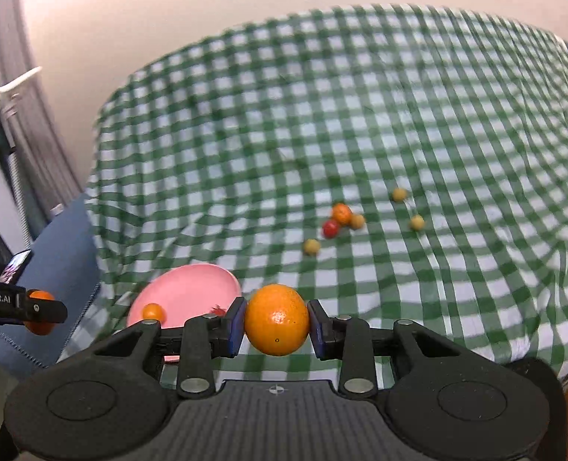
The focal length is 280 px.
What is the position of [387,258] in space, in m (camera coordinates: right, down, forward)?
(0.166, 0.045, 0.423)

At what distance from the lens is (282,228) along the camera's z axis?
1.810ft

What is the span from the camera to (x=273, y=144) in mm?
634

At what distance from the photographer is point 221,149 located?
2.151ft

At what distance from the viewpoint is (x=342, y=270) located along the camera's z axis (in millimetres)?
429

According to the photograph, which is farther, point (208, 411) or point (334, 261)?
point (334, 261)

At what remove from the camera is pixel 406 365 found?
67mm

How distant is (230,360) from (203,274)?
0.177m

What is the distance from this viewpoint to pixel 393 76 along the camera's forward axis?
1.928ft

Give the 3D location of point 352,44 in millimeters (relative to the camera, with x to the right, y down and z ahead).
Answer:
(179, -482, 585)

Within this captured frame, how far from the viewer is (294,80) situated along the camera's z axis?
24.61 inches

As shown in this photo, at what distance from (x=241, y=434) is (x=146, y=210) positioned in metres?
0.695

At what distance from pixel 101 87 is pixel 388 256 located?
1.069m

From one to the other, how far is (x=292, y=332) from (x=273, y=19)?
0.766m

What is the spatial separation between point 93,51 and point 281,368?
44.76 inches

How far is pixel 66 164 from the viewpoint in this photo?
34.51 inches

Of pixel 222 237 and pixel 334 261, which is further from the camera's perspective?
pixel 222 237

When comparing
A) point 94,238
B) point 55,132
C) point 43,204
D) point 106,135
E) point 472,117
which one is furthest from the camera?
point 55,132

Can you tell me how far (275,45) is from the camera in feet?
1.969

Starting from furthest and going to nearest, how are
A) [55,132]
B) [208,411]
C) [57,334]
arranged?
1. [55,132]
2. [57,334]
3. [208,411]

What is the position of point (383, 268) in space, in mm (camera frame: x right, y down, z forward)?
(154, 58, 409)

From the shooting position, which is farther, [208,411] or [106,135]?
[106,135]

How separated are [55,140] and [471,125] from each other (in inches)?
55.95
